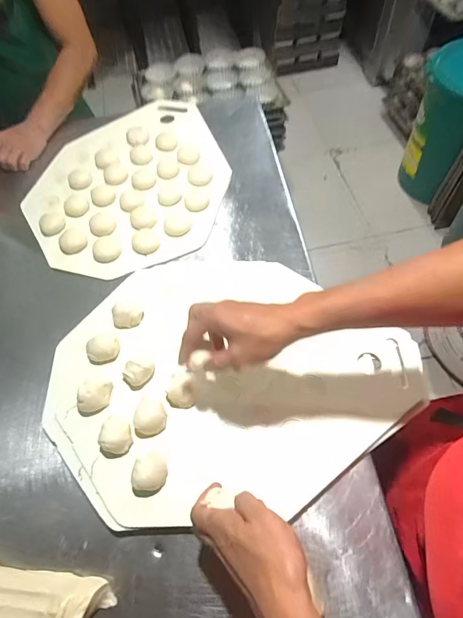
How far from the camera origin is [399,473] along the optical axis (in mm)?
591

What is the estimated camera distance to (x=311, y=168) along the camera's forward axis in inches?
75.13

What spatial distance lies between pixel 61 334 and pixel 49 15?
0.76 meters

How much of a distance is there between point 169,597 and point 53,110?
3.178 ft

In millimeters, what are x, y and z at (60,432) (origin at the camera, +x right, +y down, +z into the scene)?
(-242, 175, 528)

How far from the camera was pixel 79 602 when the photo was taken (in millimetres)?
422

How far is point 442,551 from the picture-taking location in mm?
317

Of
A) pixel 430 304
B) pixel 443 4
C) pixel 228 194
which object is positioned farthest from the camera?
pixel 443 4

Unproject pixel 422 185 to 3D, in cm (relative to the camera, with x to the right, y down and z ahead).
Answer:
(89.5, -57.6, 174.4)

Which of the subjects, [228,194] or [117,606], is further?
[228,194]

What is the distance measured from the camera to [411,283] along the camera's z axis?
358 mm

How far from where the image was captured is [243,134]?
33.53 inches

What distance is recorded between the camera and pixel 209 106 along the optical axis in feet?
2.94

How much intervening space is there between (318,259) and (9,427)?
139.6 centimetres

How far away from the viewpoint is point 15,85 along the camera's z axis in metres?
0.88

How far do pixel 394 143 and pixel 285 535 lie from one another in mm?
2048

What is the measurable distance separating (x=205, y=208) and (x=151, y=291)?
208mm

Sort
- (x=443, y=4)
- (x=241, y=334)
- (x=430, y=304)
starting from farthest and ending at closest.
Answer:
(x=443, y=4) → (x=241, y=334) → (x=430, y=304)

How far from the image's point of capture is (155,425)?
51.1 centimetres

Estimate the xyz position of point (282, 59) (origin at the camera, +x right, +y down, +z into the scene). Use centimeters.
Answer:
(31.2, -153.5, 228.7)

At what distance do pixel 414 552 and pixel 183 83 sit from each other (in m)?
1.32

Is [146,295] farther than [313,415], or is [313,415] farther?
[146,295]

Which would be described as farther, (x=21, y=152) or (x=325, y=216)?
(x=325, y=216)
